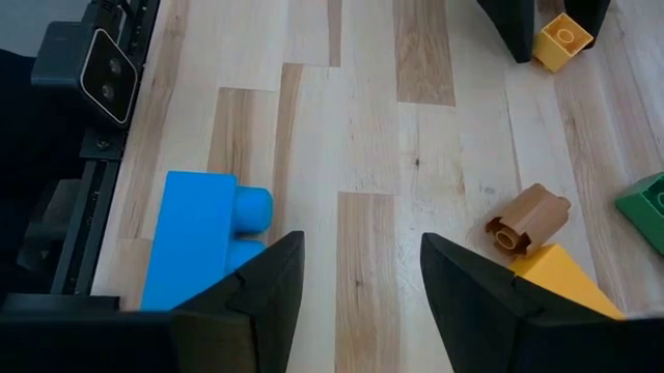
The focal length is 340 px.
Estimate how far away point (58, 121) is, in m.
0.203
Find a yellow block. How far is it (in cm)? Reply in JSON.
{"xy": [563, 37], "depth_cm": 27.2}
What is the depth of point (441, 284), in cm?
8.9
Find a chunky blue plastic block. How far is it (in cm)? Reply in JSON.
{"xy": [213, 208], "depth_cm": 18.3}
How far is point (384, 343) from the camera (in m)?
0.200
